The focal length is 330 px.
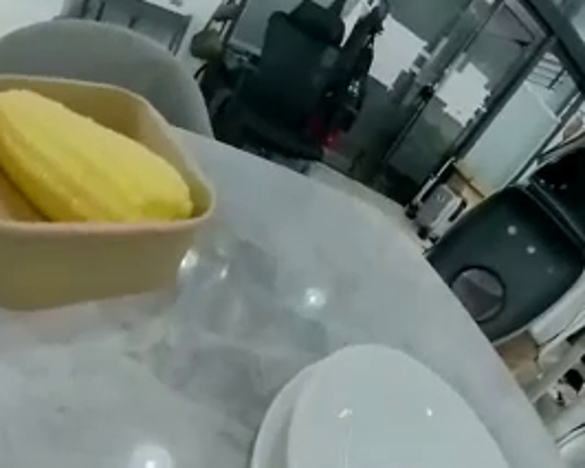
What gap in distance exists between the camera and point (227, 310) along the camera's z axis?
0.567 feet

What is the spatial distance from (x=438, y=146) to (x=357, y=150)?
909mm

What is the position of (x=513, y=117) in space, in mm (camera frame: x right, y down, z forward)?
(2401, -1421, 3284)

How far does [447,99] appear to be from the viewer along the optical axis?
3.223m

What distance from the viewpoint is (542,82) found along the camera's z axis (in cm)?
309.1

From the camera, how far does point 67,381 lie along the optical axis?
4.13 inches

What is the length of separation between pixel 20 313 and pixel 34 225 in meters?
0.047

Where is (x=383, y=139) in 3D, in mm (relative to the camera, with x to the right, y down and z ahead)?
(932, -1014, 3437)

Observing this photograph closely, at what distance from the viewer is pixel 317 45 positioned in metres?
2.079

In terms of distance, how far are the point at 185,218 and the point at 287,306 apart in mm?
83

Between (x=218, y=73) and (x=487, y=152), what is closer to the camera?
(x=218, y=73)

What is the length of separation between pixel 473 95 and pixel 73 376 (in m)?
3.975

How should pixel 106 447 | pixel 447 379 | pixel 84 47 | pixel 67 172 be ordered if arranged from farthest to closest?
pixel 84 47
pixel 447 379
pixel 67 172
pixel 106 447

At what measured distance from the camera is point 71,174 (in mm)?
135

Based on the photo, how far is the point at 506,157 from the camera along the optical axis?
3517 millimetres

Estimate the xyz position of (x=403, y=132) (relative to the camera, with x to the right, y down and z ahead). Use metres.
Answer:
(1.132, -1.090, 3.393)

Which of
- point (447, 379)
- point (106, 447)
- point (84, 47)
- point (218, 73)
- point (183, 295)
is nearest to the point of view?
point (106, 447)

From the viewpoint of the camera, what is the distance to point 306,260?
0.832 ft

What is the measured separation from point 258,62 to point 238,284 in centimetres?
205.1

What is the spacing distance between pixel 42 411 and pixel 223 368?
0.077 metres

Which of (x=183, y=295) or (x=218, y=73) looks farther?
(x=218, y=73)

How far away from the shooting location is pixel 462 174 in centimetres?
330.5

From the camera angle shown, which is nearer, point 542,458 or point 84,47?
point 542,458
